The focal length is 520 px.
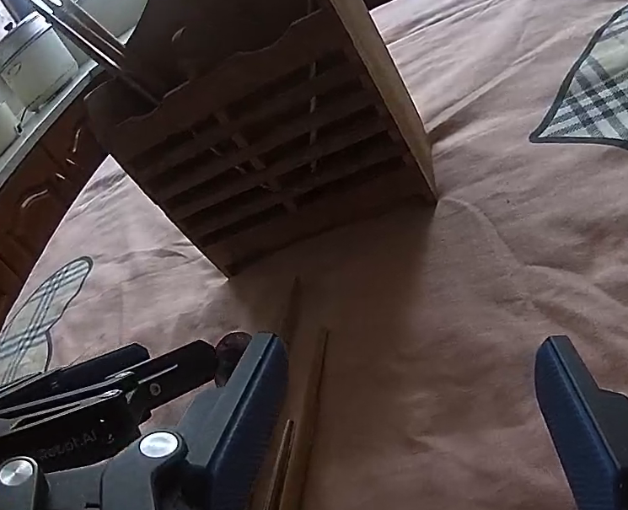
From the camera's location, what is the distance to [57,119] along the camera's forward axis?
1289 millimetres

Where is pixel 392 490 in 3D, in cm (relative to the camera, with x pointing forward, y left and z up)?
(15.9, -2.3, -7.9)

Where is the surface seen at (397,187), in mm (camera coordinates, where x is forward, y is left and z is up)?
(246, -40, 32)

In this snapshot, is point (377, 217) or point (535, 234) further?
point (377, 217)

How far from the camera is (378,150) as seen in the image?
0.764 ft

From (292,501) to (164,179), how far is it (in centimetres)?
16.6

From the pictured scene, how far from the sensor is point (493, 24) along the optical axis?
339 millimetres

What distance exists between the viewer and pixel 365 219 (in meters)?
0.265

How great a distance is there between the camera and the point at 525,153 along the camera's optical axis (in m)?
0.232

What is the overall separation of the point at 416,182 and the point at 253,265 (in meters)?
0.105

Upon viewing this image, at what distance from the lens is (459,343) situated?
0.184 m

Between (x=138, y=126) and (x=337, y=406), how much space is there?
0.157m

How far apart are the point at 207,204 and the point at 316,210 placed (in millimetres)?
57

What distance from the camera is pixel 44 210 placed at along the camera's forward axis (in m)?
1.198

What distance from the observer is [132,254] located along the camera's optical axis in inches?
15.59

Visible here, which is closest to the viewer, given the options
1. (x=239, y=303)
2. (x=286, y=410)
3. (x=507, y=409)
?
(x=507, y=409)

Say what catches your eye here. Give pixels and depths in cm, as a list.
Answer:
- holder [263,111]: 22.4 cm

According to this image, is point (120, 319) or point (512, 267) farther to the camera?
point (120, 319)
